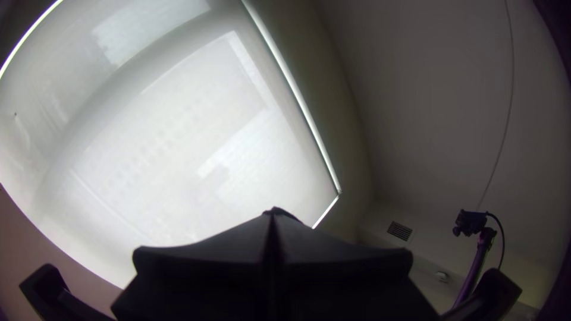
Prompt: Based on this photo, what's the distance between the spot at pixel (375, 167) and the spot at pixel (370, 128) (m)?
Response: 0.385m.

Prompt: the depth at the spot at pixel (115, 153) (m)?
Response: 0.604m.

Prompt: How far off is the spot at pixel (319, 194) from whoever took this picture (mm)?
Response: 1295mm.

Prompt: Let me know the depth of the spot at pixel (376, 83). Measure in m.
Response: 0.998m.

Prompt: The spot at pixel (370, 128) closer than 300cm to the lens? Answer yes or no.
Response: Yes.

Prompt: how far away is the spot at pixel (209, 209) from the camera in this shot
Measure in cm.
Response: 89.6cm.

